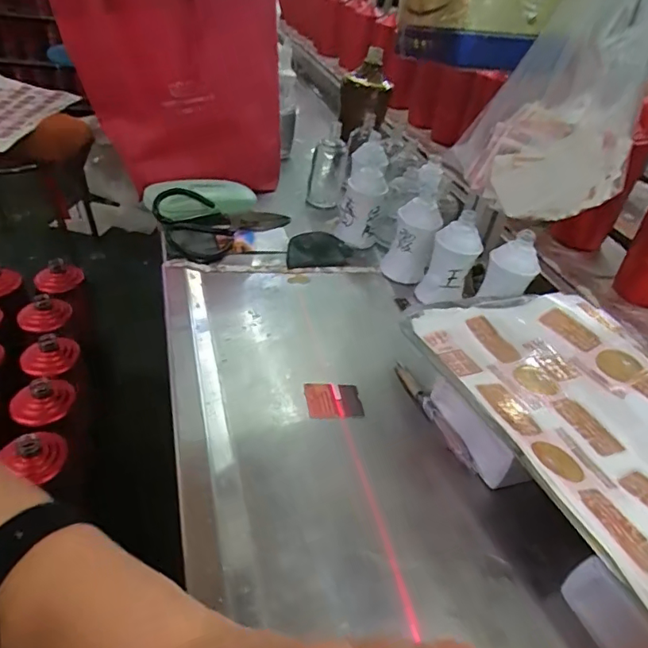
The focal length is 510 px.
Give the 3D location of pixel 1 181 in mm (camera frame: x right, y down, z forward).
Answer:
(-1045, -463, 1648)

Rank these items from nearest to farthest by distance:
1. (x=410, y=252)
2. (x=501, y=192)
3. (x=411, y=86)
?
1. (x=501, y=192)
2. (x=410, y=252)
3. (x=411, y=86)

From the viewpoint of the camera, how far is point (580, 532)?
1.068 feet

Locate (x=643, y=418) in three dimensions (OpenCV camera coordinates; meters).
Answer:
(0.273, 0.080, 0.433)

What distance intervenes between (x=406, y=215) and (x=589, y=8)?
27.0 centimetres

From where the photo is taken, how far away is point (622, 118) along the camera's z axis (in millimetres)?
487

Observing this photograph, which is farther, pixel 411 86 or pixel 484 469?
pixel 411 86

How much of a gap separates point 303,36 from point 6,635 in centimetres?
198.9

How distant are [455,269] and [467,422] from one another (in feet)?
0.70

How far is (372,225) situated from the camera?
2.310 feet

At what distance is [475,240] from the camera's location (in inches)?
22.67

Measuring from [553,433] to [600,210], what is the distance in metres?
0.47

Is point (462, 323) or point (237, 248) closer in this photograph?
point (462, 323)

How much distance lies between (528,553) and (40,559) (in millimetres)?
326

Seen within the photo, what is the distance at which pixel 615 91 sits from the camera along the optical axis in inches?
17.96

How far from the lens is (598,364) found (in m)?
0.48

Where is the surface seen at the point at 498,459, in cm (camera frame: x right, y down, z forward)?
(13.9, 10.8, 40.6)

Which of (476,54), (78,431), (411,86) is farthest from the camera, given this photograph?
(411,86)

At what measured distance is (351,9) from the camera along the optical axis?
1388mm

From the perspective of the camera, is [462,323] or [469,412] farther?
[462,323]

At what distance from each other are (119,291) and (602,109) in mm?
1557

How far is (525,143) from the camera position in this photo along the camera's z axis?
1.629 ft

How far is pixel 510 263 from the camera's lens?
0.57 m
